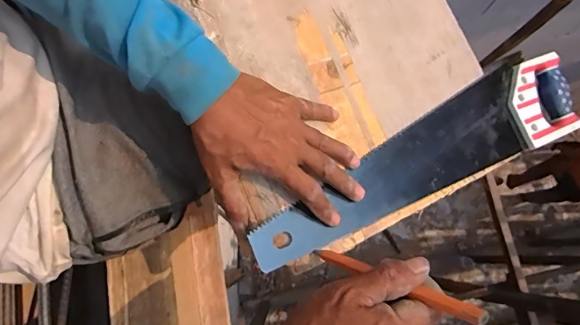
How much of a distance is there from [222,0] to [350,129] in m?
0.18

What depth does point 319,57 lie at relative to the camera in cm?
44.1

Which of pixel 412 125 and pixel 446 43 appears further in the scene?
pixel 446 43

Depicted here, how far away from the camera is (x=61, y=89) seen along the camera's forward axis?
1.254ft

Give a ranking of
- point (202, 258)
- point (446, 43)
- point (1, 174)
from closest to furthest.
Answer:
1. point (1, 174)
2. point (446, 43)
3. point (202, 258)

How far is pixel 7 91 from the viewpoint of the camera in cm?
34.2

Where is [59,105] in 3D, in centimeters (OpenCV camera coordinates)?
(-21.6, -5.4, 38.4)

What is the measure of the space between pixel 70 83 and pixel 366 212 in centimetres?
31.5

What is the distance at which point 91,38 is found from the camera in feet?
1.04

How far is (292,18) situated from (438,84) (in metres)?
0.20

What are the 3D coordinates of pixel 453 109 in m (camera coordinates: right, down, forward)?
(0.196, -0.064, 0.504)

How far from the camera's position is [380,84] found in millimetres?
467

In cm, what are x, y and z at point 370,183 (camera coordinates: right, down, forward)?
(8.0, 2.1, 41.7)

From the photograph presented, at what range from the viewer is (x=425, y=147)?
46.7cm

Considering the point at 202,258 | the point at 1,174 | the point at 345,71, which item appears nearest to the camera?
the point at 1,174

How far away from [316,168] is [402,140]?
133 mm

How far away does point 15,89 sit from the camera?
0.35 m

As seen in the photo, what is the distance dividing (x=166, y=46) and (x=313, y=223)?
196mm

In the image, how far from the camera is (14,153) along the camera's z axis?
1.144 feet

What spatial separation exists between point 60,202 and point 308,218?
0.24 meters

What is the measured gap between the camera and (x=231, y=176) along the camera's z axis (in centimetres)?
35.8

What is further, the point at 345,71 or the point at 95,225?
the point at 345,71
